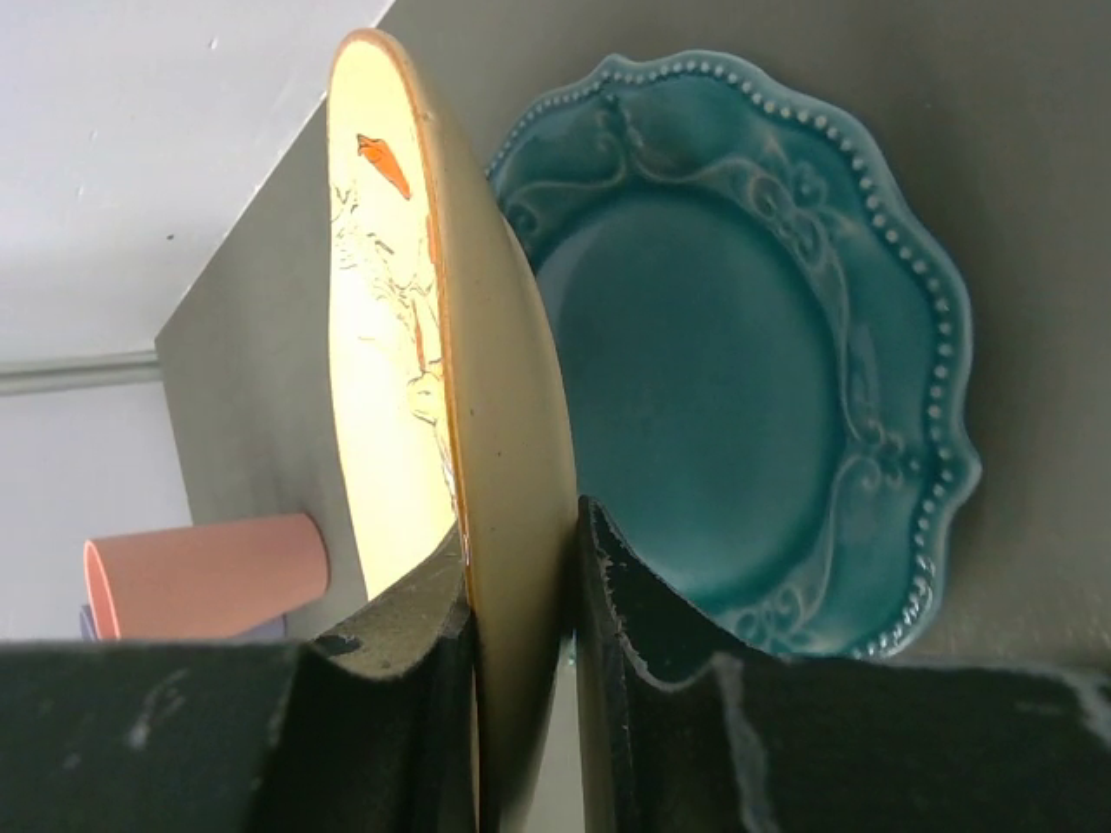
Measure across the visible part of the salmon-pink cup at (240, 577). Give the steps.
Physical size ≈ 14.6 cm
Edge pixels: (88, 597), (327, 567)
Size in pixels = √((327 − 88)² + (597 − 567)²) = 241 px
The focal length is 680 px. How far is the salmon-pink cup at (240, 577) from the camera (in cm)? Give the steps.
Distance = focal length × physical size / size in pixels = 680 × 14.6 / 241 = 41.2 cm
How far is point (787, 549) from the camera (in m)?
0.193
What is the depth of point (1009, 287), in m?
0.150
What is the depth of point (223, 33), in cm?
30.8
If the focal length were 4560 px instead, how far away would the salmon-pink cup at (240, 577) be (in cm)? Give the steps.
Distance = focal length × physical size / size in pixels = 4560 × 14.6 / 241 = 276.2 cm
